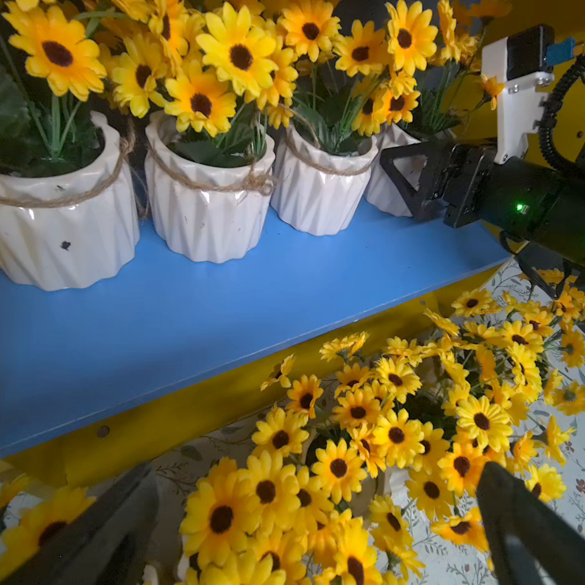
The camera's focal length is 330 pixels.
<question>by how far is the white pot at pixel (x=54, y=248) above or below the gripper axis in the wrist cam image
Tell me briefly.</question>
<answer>That's 0.9 inches up, gripper frame.</answer>
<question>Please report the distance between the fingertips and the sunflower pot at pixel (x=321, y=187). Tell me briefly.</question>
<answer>8.9 inches in a straight line.</answer>
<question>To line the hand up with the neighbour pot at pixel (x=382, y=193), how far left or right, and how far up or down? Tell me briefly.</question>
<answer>2.9 inches right and 0.6 inches up should do it.</answer>
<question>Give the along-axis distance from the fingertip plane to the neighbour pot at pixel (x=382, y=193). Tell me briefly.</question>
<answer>11.9 inches.</answer>
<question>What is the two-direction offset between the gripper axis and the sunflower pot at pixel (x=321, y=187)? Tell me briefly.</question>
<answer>You'd move 0.2 inches right and 1.4 inches up.</answer>
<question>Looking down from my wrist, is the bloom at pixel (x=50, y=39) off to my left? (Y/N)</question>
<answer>Y</answer>
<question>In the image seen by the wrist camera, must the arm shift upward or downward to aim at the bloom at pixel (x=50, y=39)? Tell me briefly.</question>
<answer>Nudge it up.</answer>
